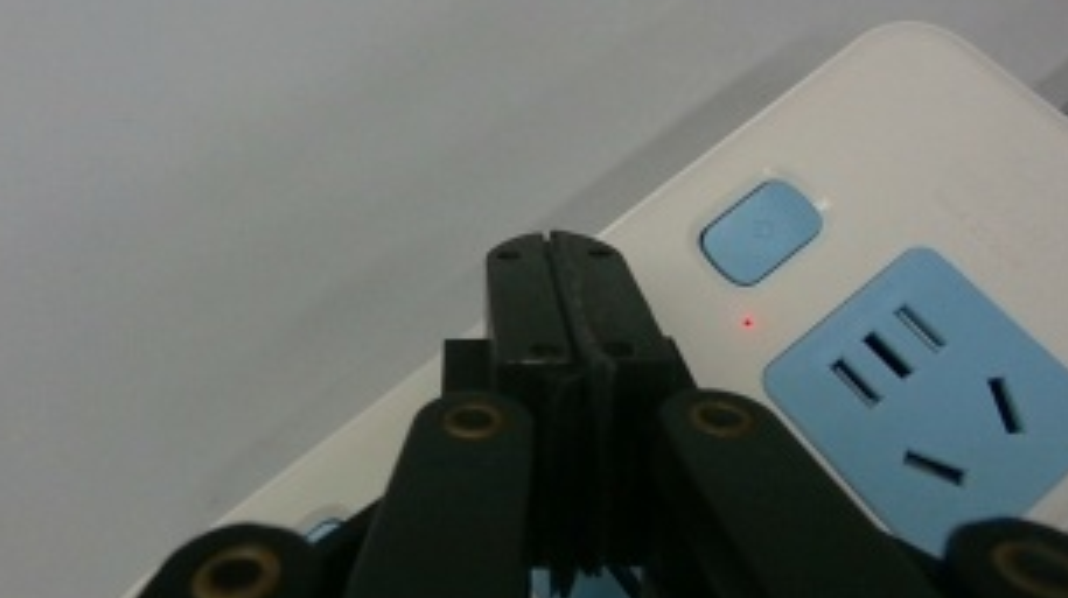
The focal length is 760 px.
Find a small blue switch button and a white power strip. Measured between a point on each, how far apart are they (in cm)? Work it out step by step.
Small blue switch button: at (765, 236), depth ≈ 11.9 cm
White power strip: at (975, 176), depth ≈ 12.0 cm
Difference in the image plane ≈ 3.5 cm
Depth difference = 12.0 - 11.9 = 0.1 cm
Distance = √(difference in the image plane² + depth difference²) = √(3.5² + 0.1²) = 3.5 cm
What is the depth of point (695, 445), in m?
0.068
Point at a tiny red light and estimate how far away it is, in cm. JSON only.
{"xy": [747, 323], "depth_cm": 11.4}
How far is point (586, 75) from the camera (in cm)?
16.9
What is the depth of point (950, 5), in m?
0.166
